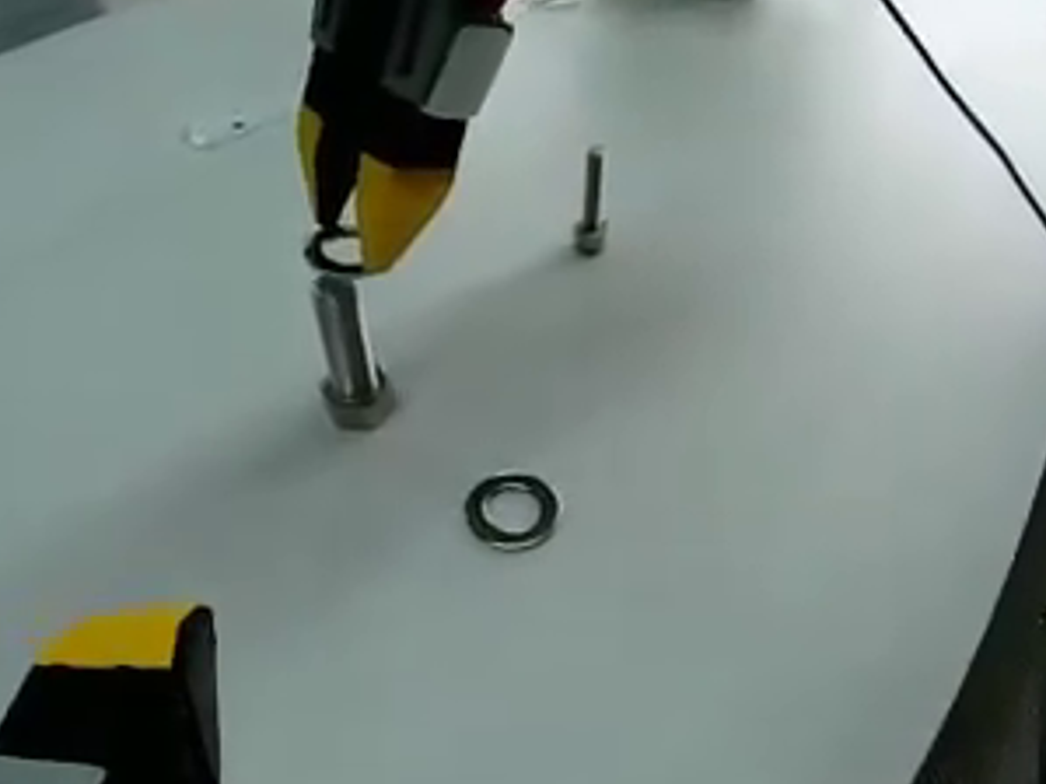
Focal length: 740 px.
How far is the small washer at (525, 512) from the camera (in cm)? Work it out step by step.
Actual size ≈ 3.4 cm
Edge pixels: (467, 512), (557, 512)
Apparent size = 557 - 467 = 90 px
Distance = focal length * actual size / apparent size = 740 * 3.4 / 90 = 28.0 cm
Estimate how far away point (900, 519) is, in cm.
27.2
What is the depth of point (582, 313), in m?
0.365
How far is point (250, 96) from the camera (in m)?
0.570
